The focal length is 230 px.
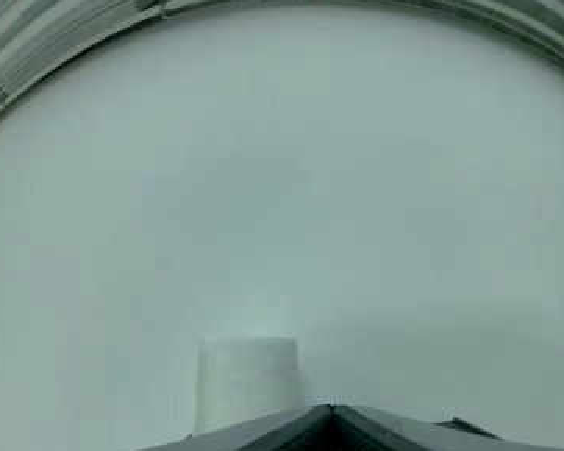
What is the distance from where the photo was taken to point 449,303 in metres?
0.237

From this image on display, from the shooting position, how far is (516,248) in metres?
0.262

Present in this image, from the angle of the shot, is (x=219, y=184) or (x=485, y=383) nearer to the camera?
(x=485, y=383)

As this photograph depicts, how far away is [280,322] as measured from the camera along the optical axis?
259mm

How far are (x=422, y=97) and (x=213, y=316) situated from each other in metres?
0.601

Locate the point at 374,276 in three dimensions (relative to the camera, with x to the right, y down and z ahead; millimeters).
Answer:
(113, 61, 271)

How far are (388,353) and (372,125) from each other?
0.392 m

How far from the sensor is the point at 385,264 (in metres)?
0.277

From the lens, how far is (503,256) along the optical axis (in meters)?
0.259

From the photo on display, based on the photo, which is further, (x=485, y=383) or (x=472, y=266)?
(x=472, y=266)

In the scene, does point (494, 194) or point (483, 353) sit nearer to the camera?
point (483, 353)

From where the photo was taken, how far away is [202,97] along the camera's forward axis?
0.544m

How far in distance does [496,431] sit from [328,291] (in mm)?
289

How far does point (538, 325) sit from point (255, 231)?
0.438m

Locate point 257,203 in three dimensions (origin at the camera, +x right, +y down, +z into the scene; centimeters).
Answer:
(-3.6, -3.2, 35.4)

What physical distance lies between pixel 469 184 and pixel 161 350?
528 millimetres

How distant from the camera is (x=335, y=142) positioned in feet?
1.321

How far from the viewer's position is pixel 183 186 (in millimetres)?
398

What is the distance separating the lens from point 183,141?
1.521 ft

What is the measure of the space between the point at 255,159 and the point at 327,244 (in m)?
0.193

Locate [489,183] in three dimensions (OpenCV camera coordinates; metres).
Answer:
(0.358, -0.100, 0.332)
